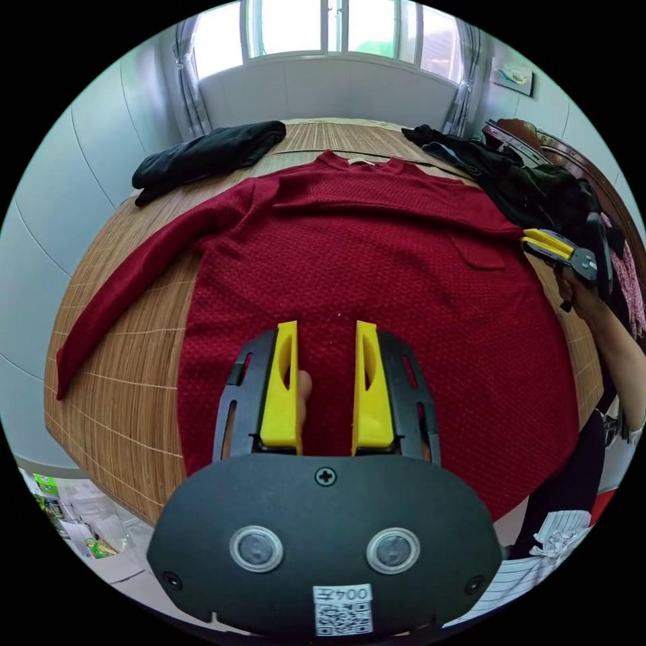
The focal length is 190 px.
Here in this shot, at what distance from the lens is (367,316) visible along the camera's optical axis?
175 millimetres

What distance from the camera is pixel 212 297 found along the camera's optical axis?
178 millimetres

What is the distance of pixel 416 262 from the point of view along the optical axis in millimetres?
201

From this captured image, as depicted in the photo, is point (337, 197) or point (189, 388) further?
point (337, 197)

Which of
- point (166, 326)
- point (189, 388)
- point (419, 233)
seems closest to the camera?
point (189, 388)

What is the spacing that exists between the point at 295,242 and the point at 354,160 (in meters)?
0.302

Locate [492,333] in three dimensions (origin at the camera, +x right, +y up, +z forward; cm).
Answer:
(19.2, -0.6, 17.0)

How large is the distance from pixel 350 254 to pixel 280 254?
0.081 metres

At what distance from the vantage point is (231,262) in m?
0.196

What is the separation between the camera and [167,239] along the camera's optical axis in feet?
0.617

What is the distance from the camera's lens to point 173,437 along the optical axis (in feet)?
0.431

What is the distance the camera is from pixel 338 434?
13.5cm

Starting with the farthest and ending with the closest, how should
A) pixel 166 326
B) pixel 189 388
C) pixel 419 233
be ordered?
pixel 419 233, pixel 166 326, pixel 189 388

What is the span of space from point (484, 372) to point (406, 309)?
0.354ft

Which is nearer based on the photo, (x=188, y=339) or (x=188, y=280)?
(x=188, y=339)

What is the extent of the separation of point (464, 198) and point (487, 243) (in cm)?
13.2

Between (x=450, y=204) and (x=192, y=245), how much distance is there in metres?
0.430

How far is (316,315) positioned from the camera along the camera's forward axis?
0.572 feet

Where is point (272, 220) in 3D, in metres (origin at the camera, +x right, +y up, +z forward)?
(-0.076, 0.148, 0.231)

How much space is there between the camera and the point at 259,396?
75 millimetres

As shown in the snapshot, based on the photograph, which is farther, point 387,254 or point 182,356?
point 387,254

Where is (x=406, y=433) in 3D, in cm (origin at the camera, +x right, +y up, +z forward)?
(3.1, -4.0, 6.3)

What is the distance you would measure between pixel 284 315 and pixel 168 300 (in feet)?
0.554
